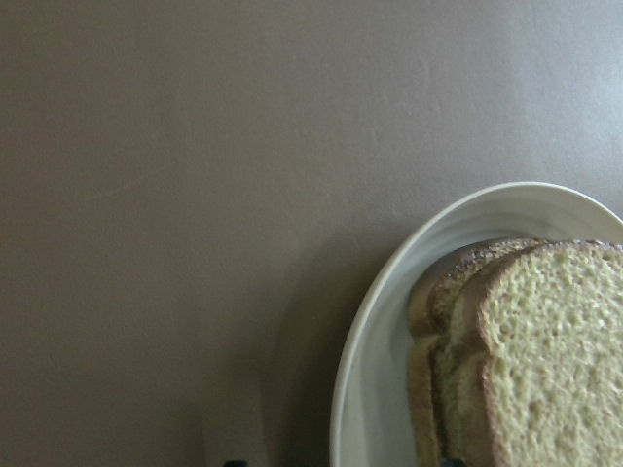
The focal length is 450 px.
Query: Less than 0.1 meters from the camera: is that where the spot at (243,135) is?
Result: No
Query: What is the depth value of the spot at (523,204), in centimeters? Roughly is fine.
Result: 20 centimeters
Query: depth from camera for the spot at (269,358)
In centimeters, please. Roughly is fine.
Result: 17 centimeters
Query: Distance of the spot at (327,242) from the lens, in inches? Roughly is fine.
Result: 7 inches
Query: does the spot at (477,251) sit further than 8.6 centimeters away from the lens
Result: Yes
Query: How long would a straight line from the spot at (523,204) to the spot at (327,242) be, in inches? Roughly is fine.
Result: 4 inches
